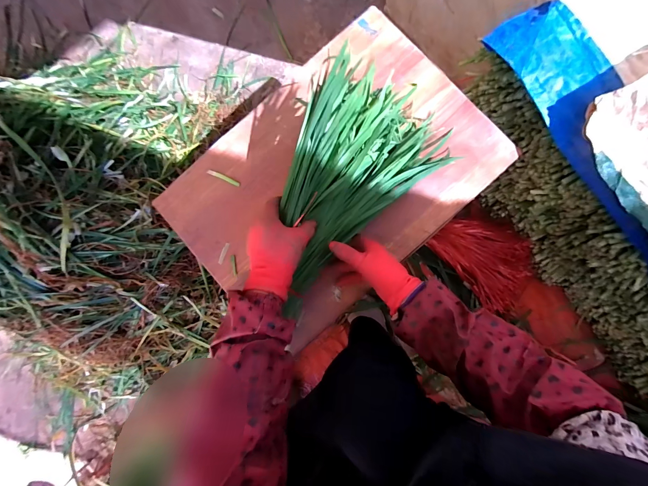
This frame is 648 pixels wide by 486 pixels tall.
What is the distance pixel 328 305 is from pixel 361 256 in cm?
14.1

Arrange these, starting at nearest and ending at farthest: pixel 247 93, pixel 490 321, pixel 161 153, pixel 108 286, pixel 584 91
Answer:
pixel 490 321, pixel 584 91, pixel 108 286, pixel 161 153, pixel 247 93

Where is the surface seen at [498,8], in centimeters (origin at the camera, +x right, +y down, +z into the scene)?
(32.5, -43.8, 53.9)

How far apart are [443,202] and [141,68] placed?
938 millimetres

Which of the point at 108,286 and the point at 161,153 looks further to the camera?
the point at 161,153

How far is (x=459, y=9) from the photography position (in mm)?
618

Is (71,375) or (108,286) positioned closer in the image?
(108,286)

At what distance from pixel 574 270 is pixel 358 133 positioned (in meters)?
0.593

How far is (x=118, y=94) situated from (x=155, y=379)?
2.587ft

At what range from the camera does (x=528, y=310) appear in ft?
2.313

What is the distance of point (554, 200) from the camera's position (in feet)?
1.796

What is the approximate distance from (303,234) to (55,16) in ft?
3.780

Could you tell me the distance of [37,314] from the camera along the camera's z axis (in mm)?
617

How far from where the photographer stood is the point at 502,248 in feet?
2.296

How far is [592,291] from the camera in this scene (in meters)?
0.625

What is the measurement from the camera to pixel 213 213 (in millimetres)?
528

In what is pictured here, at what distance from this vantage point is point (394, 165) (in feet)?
1.476

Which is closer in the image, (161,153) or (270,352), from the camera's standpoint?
(270,352)

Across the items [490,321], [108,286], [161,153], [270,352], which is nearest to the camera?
[270,352]

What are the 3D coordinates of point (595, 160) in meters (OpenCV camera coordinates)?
(0.394, -0.120, 0.419)

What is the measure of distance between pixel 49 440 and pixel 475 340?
1.107 metres

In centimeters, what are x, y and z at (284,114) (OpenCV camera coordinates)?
(-7.3, -23.5, 52.8)

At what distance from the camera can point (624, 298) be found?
1.841 ft
